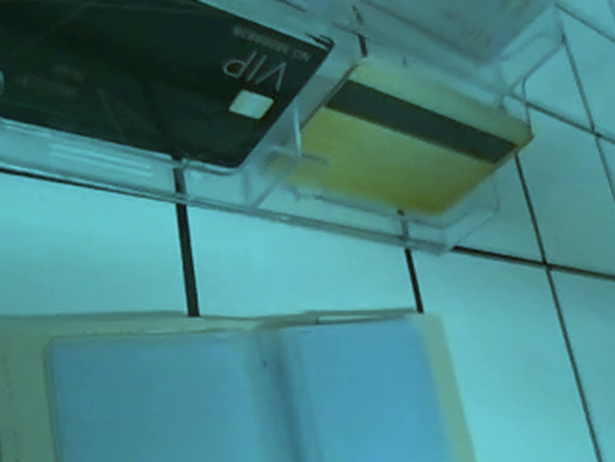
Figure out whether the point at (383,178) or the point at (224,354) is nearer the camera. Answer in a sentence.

Comparing the point at (224,354) with the point at (383,178), the nearer to the camera is the point at (224,354).

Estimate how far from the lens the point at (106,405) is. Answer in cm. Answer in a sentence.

From the viewpoint of this photo, the point at (106,405) is 17.9 centimeters away.

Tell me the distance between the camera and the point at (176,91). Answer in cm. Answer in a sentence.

The camera sees the point at (176,91) at a depth of 20.4 centimeters.

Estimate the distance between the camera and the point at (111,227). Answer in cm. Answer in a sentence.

The point at (111,227) appears at a camera distance of 20.8 centimeters.

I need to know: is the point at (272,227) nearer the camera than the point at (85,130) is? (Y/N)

N.

